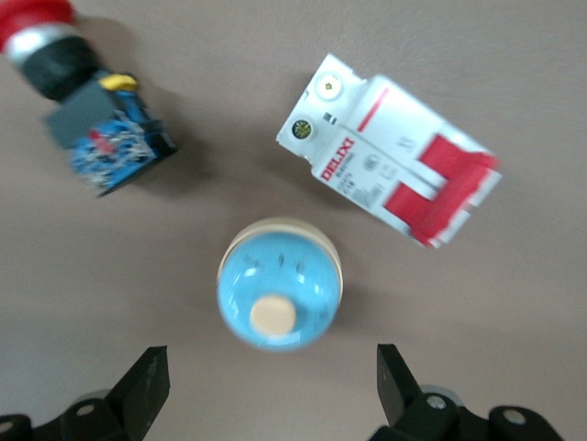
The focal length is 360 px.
the circuit breaker @ (x=394, y=162) to the surface at (x=169, y=62) straight line:
12.0cm
the surface at (x=457, y=330) to the surface at (x=396, y=307) straight line:
3.7cm
the surface at (x=305, y=391) to the surface at (x=390, y=333) straight line:
6.4cm
the surface at (x=330, y=289) to the surface at (x=77, y=105) straight line:
13.2cm
